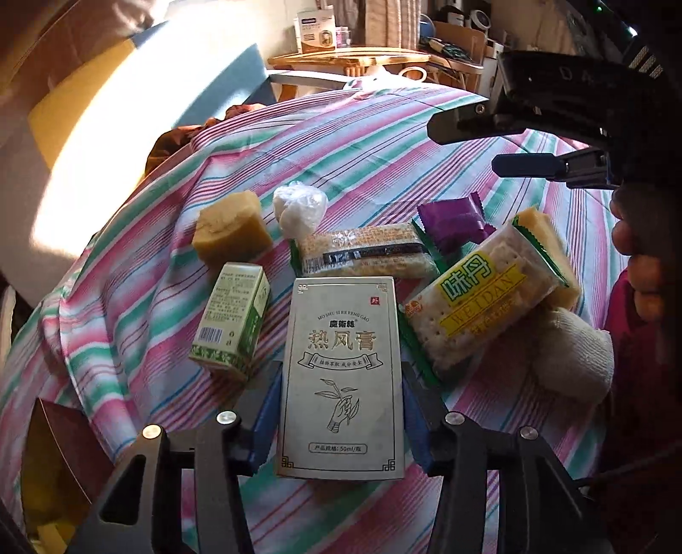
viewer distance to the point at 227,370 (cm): 14
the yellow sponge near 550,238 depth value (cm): 14
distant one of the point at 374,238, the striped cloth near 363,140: striped cloth near 363,140
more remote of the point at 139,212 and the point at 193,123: point at 193,123
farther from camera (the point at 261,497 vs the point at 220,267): point at 220,267
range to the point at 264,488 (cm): 12
